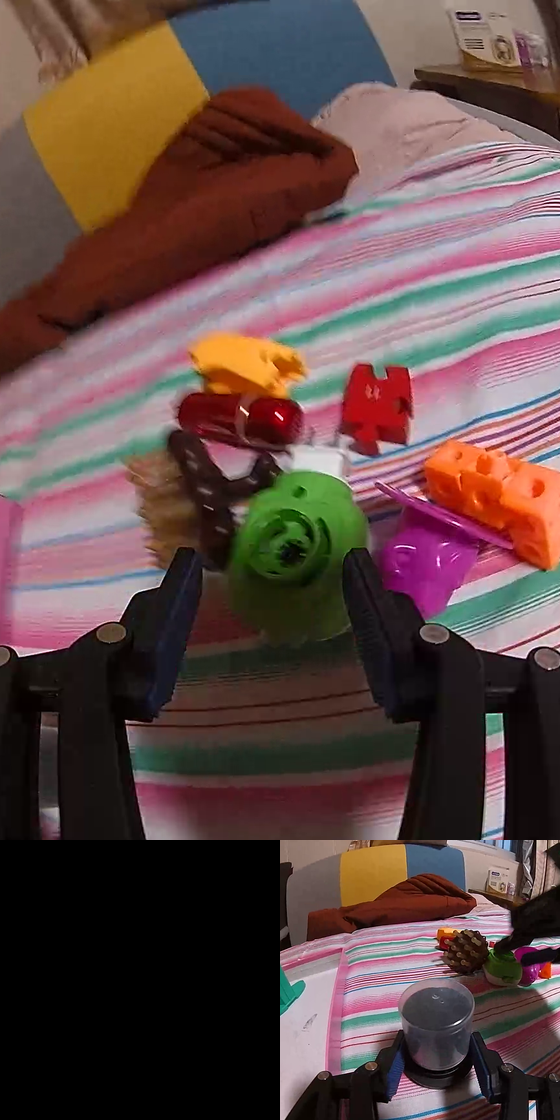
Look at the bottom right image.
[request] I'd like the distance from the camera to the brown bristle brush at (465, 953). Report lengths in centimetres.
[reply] roughly 20.9 cm
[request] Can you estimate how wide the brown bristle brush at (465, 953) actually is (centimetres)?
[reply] roughly 6.3 cm
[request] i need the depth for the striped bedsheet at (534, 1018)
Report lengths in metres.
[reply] roughly 0.163 m
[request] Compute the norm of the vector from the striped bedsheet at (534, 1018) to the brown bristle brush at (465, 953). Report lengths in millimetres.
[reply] roughly 119 mm
